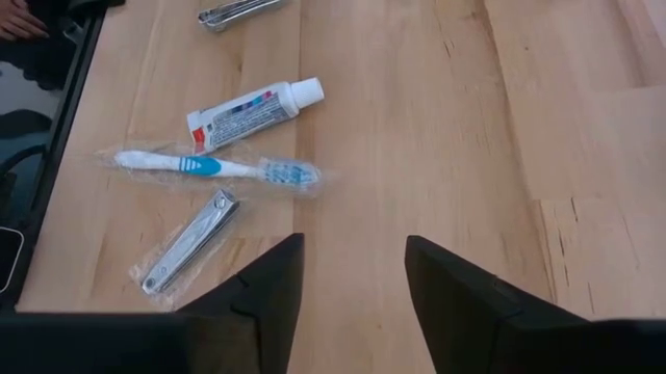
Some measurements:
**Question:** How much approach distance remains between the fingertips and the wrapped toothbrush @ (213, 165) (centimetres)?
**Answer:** 12.1

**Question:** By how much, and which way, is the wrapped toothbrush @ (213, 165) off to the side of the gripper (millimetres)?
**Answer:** 88 to the left

